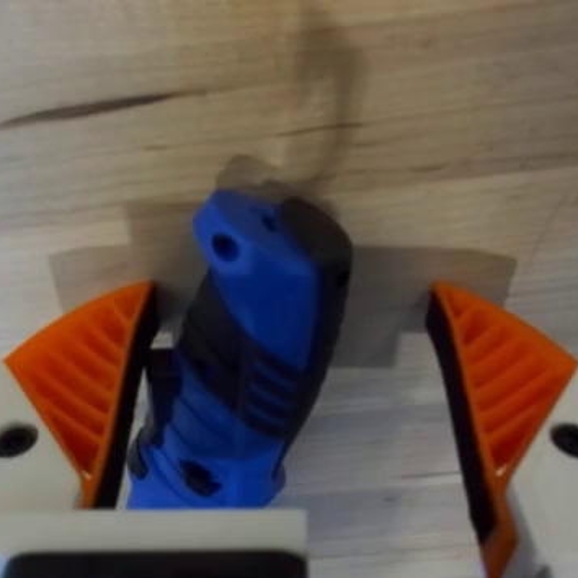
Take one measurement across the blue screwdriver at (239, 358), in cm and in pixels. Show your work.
True size ≈ 4.8 cm
Edge pixels: (179, 343), (323, 381)
Apparent size = √((323 − 179)² + (381 − 343)²) = 149 px
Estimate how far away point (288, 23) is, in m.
0.151
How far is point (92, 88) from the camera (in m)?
0.159
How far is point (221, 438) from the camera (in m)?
0.180
